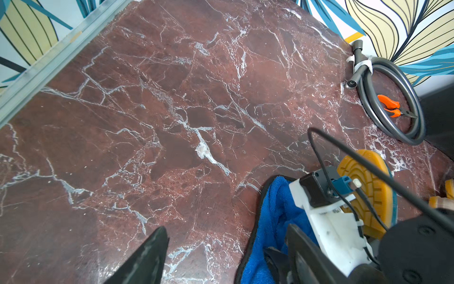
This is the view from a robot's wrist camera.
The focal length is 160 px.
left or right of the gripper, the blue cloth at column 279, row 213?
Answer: I'd say right.
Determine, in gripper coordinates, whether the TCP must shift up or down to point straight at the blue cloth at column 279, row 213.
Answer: Move the gripper down.
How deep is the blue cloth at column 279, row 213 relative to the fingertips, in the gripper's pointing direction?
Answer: 112 millimetres or so.
